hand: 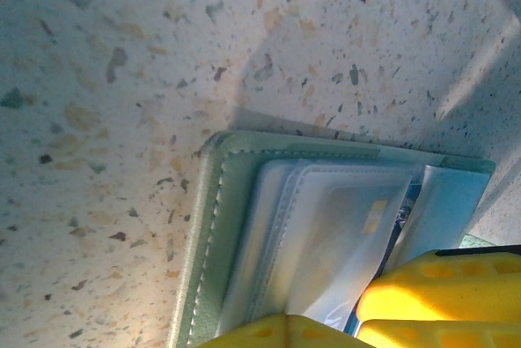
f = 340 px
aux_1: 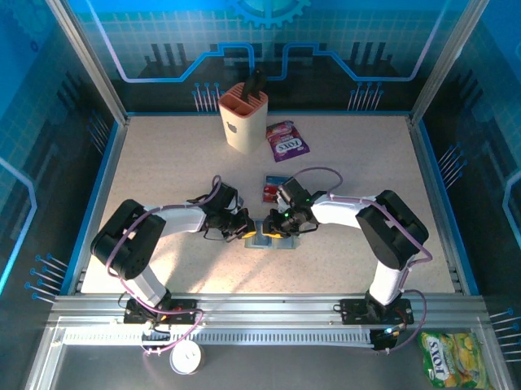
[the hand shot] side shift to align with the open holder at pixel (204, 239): 1.8 cm left
